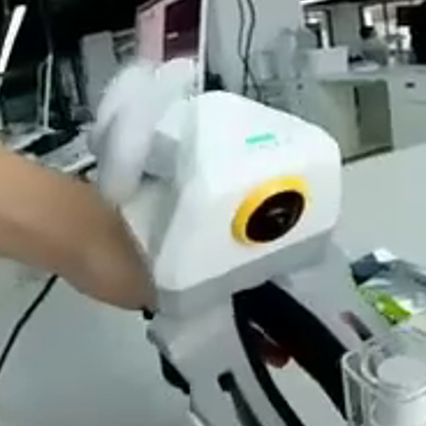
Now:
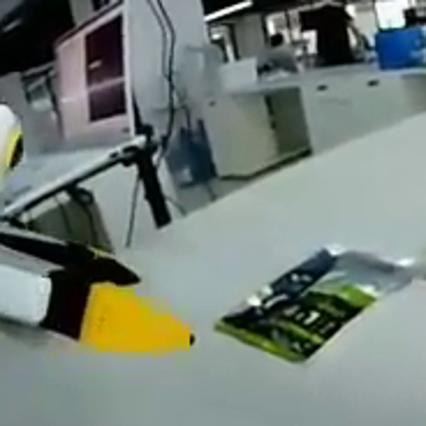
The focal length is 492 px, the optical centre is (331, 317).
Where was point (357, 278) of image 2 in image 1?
[397, 290]
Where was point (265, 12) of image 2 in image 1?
[363, 3]
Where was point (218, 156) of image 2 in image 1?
hidden
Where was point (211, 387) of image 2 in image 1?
hidden
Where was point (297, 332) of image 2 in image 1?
hidden
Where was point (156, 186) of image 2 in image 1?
hidden
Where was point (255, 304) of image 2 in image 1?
hidden
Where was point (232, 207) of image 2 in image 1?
hidden
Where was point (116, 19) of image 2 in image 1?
out of view
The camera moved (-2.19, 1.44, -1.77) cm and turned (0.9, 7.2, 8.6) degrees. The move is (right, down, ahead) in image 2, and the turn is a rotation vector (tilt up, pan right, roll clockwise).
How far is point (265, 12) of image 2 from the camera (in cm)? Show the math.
In image 1: (363, 3)
Lens distortion: too large to triangulate
Depth: about 474.3 cm
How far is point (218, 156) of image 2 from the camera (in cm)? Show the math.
In image 1: hidden, so can't triangulate
Depth: about 369.6 cm
